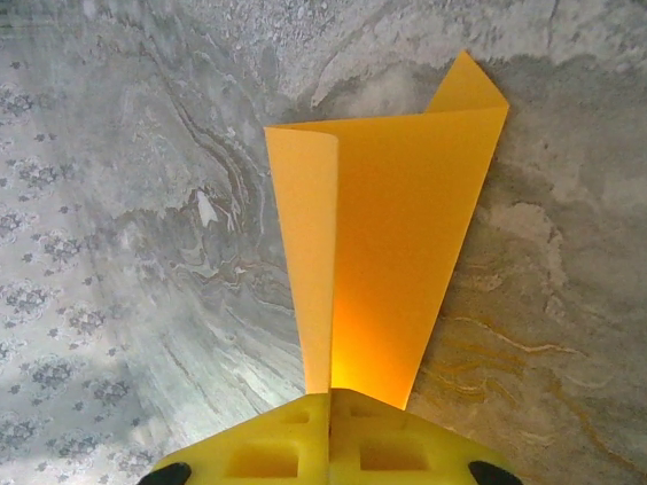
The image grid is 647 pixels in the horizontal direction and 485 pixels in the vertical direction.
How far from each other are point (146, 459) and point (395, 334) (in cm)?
71.8

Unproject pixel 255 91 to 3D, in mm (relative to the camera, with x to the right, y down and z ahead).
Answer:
(-23, -51, 151)

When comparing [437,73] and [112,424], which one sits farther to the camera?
[112,424]

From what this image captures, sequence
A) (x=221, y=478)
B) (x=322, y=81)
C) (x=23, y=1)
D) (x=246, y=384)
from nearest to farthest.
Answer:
(x=221, y=478) → (x=322, y=81) → (x=246, y=384) → (x=23, y=1)

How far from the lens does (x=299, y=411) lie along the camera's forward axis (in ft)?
0.267

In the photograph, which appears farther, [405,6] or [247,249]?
[247,249]

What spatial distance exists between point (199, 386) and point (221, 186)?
20.3cm

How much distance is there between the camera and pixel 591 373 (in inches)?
3.24

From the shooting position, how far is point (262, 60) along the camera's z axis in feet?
0.468

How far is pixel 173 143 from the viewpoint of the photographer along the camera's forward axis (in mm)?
231

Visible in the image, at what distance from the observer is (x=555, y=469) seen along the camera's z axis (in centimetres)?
9.5

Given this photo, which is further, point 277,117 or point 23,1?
point 23,1

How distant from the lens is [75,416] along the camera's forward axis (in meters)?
0.648

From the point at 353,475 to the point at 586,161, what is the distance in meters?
0.061

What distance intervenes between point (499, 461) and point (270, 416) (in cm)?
3.8

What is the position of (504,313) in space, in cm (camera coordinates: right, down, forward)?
(3.8, 1.5, 9.5)

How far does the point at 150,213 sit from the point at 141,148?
1.88 inches

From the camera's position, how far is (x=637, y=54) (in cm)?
6.4

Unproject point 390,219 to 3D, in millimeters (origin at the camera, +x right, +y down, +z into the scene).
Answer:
(14, -5, 93)

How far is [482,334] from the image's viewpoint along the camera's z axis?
0.332 ft

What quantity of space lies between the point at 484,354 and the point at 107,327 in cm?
69.9

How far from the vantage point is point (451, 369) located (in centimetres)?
11.2

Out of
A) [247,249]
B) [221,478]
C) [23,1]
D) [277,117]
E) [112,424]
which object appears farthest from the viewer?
[112,424]
